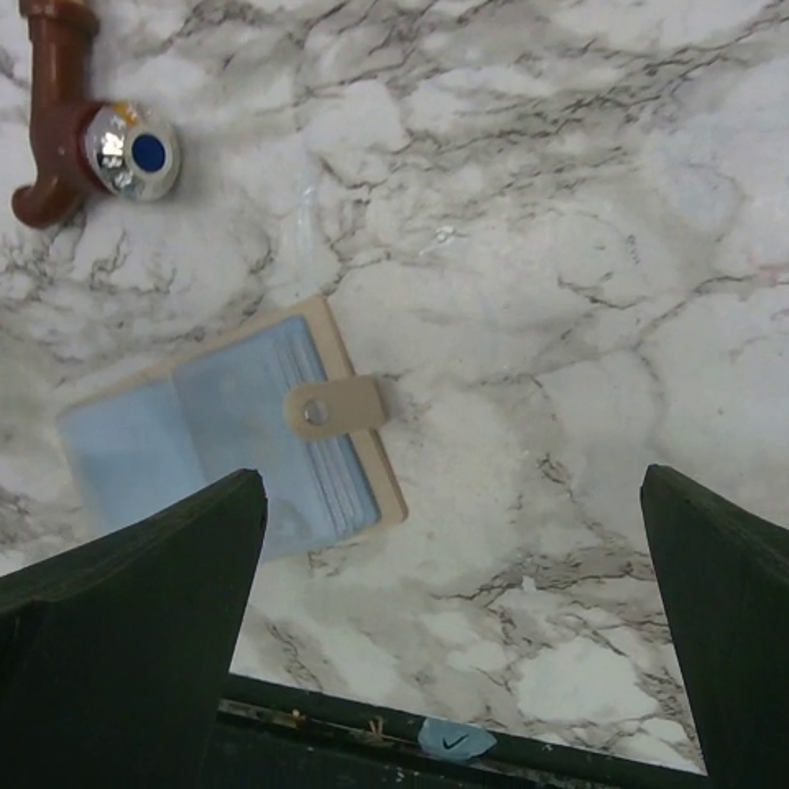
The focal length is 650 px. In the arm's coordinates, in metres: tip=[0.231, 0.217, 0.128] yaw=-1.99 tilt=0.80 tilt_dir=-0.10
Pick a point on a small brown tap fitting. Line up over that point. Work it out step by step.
Small brown tap fitting: at (63, 25)
Spot straight below the gripper: (549, 413)
Error right in the picture: about -0.200 m
Error up in the picture: about 0.162 m
Picture right, in the arm's axes = (cos(yaw), sin(yaw)) = (cos(-1.99), sin(-1.99)) = (-0.407, -0.913)
Picture up, in the arm's axes = (-sin(yaw), cos(yaw)) = (0.913, -0.407)
Move = error right * picture right + error up * picture up = -0.200 * (-0.407, -0.913) + 0.162 * (0.913, -0.407) = (0.229, 0.117) m
New position = tip + move = (0.231, 0.217) + (0.229, 0.117) = (0.460, 0.334) m
Length of the move = sqrt(0.229^2 + 0.117^2) = 0.257 m
Lined up before moving (within 0.02 m)? 0.257 >= 0.02, so no
